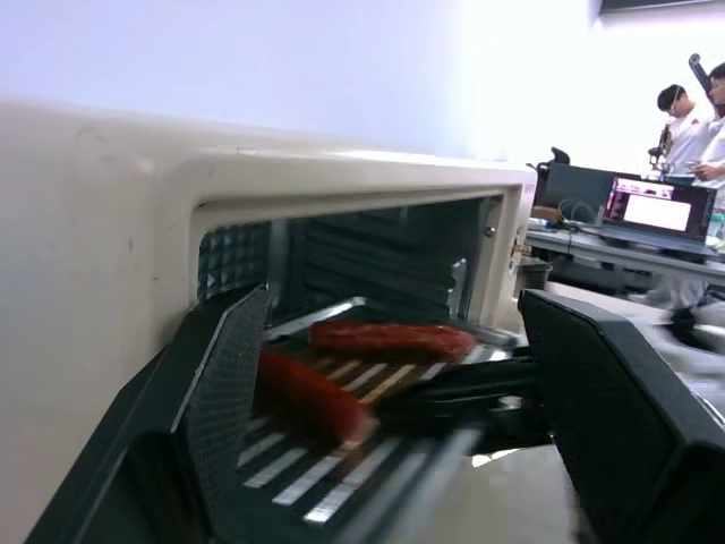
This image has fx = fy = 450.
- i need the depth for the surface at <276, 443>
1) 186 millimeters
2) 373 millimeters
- 1) 186 millimeters
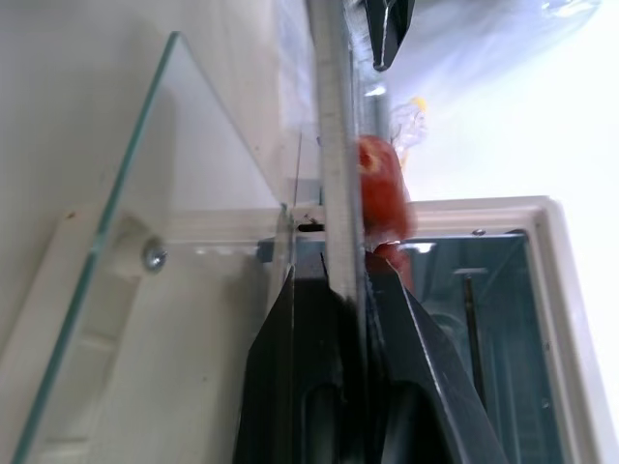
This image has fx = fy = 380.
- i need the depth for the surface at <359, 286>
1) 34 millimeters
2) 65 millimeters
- 2) 65 millimeters
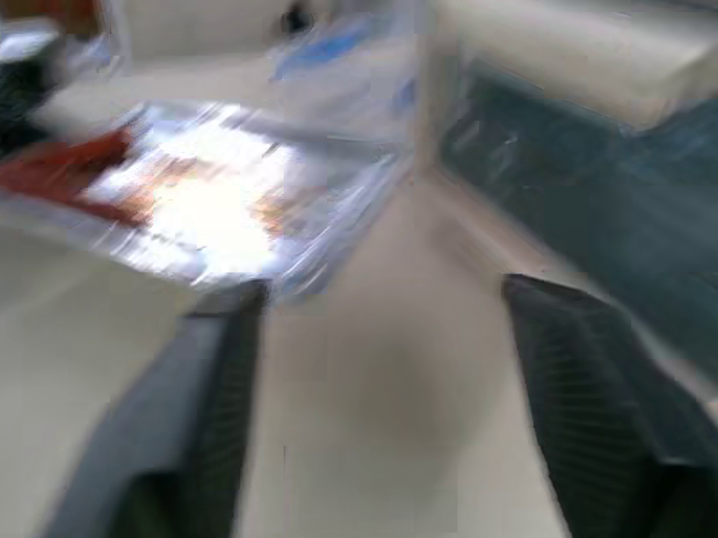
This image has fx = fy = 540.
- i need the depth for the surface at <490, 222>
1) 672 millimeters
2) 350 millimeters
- 2) 350 millimeters
